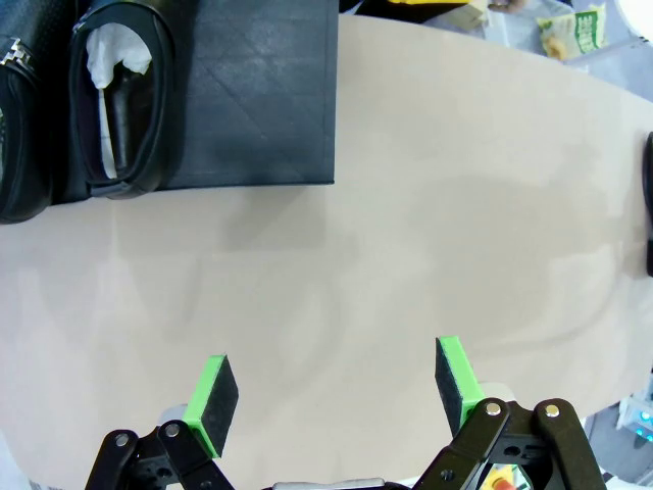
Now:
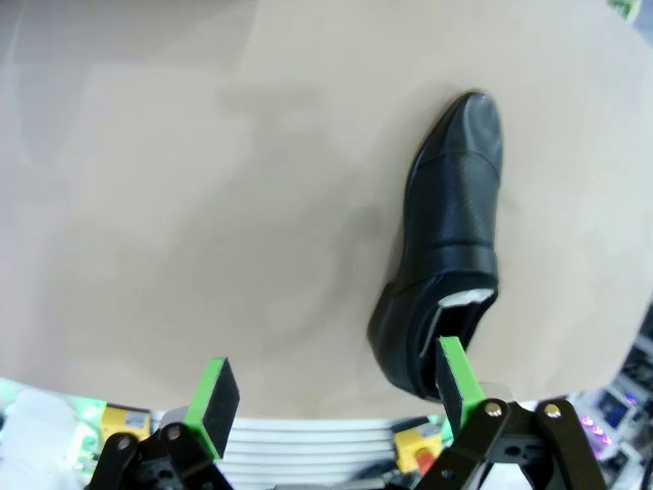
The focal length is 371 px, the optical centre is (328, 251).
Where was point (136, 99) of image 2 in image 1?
[250, 282]
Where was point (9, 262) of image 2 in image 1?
[156, 416]
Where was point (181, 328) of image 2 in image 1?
[311, 436]
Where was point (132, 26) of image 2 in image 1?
[230, 223]
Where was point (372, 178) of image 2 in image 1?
[434, 301]
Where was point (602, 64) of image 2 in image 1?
[587, 139]
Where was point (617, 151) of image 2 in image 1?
[611, 206]
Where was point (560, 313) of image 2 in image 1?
[589, 348]
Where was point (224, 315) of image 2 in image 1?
[344, 420]
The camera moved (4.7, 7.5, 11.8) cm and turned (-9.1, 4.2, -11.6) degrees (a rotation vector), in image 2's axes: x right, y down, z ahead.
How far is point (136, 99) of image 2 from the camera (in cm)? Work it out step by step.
In image 1: (250, 282)
Lens distortion: too large to triangulate
Depth by eye ≈ 25.1 cm
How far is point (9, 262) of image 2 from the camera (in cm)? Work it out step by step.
In image 1: (156, 416)
Lens distortion: too large to triangulate
Depth by eye ≈ 26.0 cm
